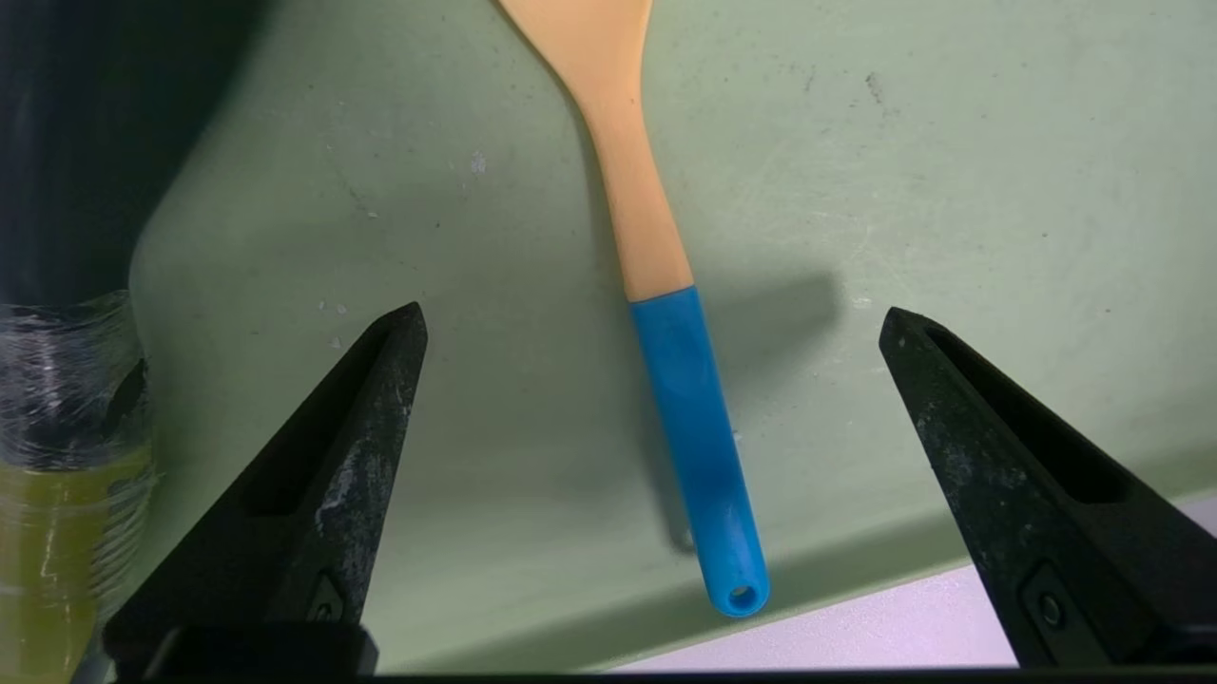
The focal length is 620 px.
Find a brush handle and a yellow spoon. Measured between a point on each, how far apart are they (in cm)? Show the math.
Brush handle: at (673, 338), depth ≈ 12.4 cm
Yellow spoon: at (585, 34), depth ≈ 11.7 cm
Difference in the image plane ≈ 6.1 cm
Depth difference = 12.4 − 11.7 = 0.7 cm
Distance = √(difference in the image plane² + depth difference²) = √(6.1² + 0.7²) = 6.1 cm
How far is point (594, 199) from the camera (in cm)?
13.1
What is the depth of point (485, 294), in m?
0.135
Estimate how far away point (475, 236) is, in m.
0.131
